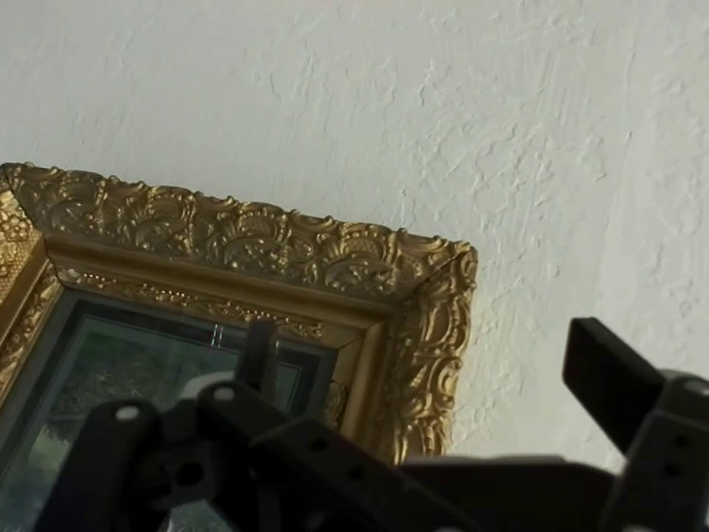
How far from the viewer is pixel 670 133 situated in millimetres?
349

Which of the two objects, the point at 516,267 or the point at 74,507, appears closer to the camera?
the point at 74,507

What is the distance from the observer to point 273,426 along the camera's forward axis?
0.098 m

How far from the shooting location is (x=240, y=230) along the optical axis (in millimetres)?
292

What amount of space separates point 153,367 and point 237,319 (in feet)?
0.178

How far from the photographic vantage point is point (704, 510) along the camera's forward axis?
77 millimetres

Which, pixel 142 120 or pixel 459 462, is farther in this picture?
pixel 142 120

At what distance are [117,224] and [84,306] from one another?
54 millimetres

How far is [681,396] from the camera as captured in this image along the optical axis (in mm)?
117

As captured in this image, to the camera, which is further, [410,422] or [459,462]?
[410,422]

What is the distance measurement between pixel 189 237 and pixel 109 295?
0.212 feet

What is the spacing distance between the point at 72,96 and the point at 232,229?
21.9 cm

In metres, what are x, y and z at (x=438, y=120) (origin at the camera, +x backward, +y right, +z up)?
(-0.366, 0.055, 0.097)

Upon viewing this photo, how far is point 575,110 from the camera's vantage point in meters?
0.361

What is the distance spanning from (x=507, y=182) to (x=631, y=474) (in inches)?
10.97

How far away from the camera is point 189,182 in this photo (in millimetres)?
364

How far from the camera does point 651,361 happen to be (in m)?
0.296

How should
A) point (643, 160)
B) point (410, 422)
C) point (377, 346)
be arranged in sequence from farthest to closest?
point (643, 160), point (377, 346), point (410, 422)

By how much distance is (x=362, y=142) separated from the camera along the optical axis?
0.365 meters

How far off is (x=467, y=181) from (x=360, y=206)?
6.9 centimetres

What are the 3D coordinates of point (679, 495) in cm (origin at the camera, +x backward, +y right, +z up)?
(-8.1, 4.7, -3.3)

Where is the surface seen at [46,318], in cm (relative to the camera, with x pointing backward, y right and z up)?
(-31.1, -18.3, -3.1)

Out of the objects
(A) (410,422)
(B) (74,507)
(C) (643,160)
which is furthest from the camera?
(C) (643,160)
